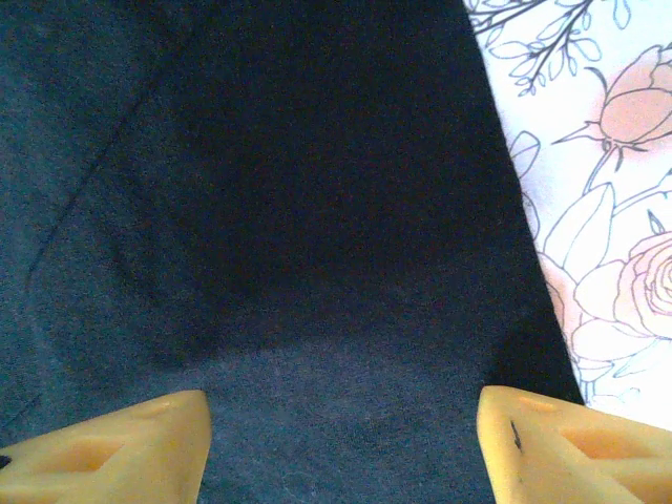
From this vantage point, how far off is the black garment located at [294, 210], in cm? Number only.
9.6
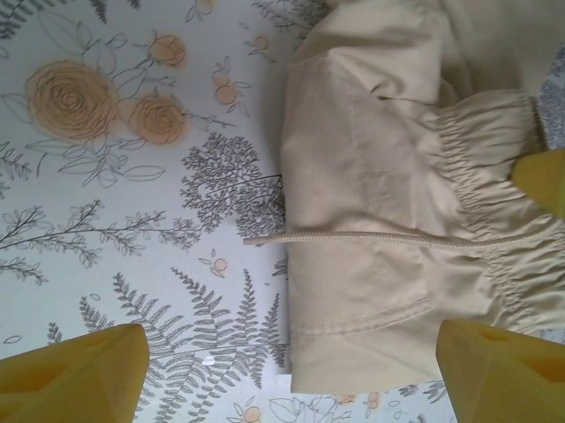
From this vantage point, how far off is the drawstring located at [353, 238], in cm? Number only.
18.4
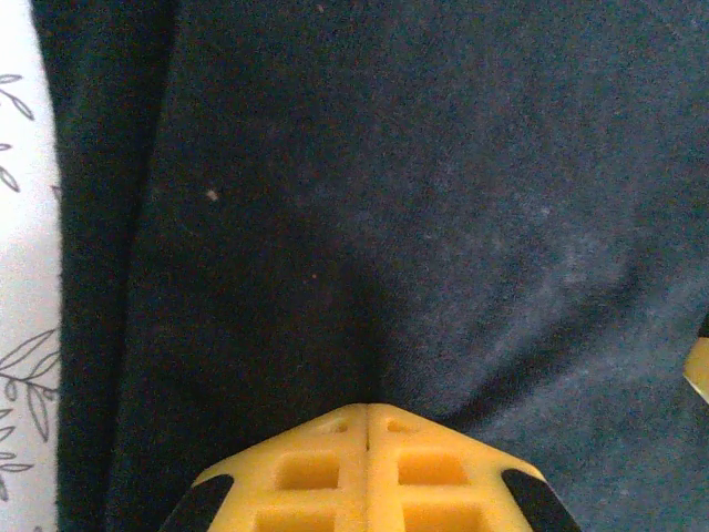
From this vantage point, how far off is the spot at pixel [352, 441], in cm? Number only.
7.3
